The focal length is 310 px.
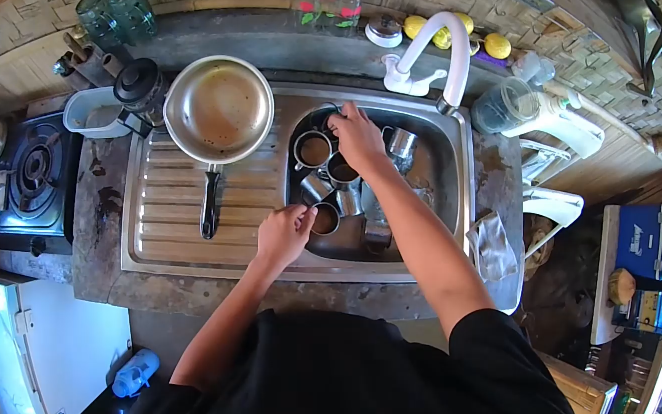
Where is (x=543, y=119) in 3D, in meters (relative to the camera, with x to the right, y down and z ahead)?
(0.573, -0.243, 0.657)

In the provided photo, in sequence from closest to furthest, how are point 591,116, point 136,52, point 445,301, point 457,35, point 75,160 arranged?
point 457,35 → point 445,301 → point 136,52 → point 75,160 → point 591,116

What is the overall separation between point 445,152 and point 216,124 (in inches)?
19.64

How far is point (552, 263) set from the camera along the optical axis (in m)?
1.606

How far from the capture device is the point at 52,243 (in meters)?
0.676

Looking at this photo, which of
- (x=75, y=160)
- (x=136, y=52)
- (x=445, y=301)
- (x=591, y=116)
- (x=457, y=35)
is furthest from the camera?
(x=591, y=116)

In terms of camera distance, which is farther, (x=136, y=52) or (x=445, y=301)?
(x=136, y=52)

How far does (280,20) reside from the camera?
1.558 ft

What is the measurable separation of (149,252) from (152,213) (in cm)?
7.7

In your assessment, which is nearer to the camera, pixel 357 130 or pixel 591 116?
pixel 357 130

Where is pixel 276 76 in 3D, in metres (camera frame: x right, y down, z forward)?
(-0.111, -0.279, 0.603)

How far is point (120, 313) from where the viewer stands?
1111 millimetres

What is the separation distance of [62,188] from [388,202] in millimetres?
696

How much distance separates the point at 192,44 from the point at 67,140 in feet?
1.235

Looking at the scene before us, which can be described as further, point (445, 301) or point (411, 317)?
point (411, 317)

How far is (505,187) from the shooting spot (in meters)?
0.648

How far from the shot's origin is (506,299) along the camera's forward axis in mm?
628

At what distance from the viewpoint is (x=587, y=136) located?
0.689 m

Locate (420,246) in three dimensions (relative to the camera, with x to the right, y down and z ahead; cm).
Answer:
(12.0, 5.1, 39.8)

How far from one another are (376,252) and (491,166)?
34.1 centimetres

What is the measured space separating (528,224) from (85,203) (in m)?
1.763

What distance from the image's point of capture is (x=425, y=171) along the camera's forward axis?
27.55 inches

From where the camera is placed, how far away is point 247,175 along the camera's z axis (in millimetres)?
590
